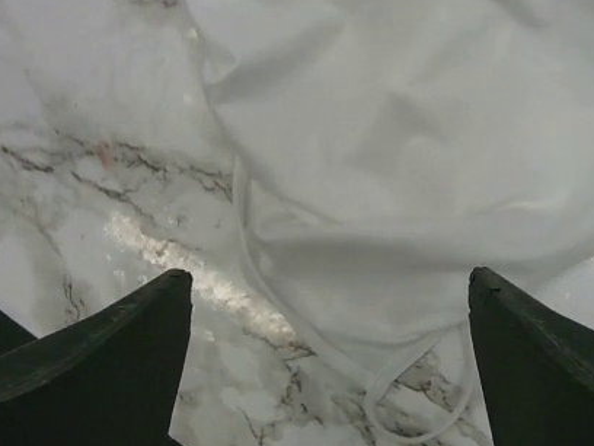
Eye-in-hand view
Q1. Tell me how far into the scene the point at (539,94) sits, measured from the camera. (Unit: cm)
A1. 23.5

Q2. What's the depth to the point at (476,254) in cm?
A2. 22.3

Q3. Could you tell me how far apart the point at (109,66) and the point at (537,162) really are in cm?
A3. 20.5

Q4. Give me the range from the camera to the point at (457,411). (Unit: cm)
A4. 24.1

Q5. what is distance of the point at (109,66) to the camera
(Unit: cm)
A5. 28.2

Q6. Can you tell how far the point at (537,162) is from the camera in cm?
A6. 23.6

